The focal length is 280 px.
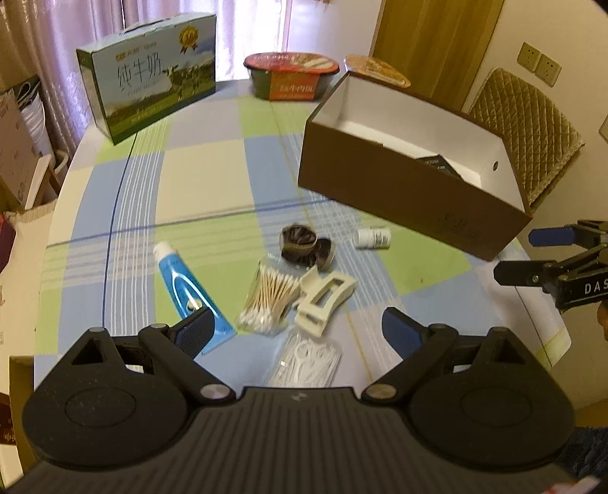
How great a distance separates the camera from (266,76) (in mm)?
508

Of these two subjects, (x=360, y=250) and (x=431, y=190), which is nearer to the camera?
(x=431, y=190)

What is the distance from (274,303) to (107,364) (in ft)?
0.79

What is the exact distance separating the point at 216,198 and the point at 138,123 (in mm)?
264

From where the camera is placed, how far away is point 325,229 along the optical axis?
1.276ft

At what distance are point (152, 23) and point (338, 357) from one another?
2.092 ft

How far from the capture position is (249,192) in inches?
16.18

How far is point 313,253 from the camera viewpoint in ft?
1.07

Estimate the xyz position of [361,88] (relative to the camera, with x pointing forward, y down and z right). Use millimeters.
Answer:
(488, -302, 121)

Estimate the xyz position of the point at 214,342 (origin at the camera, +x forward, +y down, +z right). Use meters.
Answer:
(0.277, 0.104, -0.089)

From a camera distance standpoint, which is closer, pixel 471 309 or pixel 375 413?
pixel 375 413

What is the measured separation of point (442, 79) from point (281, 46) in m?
0.86

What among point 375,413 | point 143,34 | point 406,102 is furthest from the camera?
point 406,102

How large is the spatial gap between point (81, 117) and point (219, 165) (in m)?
1.37

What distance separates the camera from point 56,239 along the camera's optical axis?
1.034ft

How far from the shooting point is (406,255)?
0.38 metres

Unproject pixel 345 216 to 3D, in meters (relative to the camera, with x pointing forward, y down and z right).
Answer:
(0.407, -0.039, 0.067)

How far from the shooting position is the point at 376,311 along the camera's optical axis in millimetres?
325

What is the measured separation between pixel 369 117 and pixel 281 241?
1.199 ft

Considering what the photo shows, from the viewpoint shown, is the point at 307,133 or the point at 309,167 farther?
the point at 309,167

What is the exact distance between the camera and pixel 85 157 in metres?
0.41

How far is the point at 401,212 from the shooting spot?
38.8 centimetres

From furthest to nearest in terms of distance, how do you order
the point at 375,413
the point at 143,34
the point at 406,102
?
the point at 406,102
the point at 143,34
the point at 375,413
